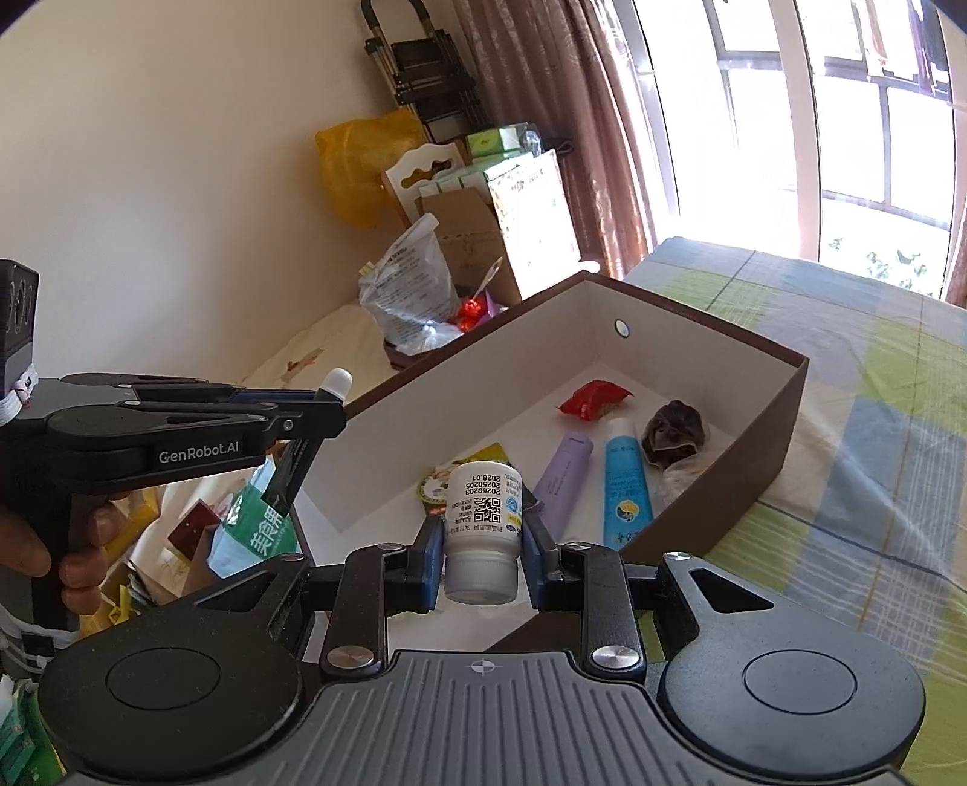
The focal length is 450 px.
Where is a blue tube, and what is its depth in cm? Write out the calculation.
Pixel: (626, 490)
Edges: (604, 483), (646, 484)
Size in the image = √((646 - 604)² + (484 - 483)²) = 42 px
Physical size ≈ 3.5 cm
Depth = focal length × physical size / size in the image = 450 × 3.5 / 42 = 37.5 cm
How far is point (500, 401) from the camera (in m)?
0.46
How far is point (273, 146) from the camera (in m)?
1.26
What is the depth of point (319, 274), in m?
1.57
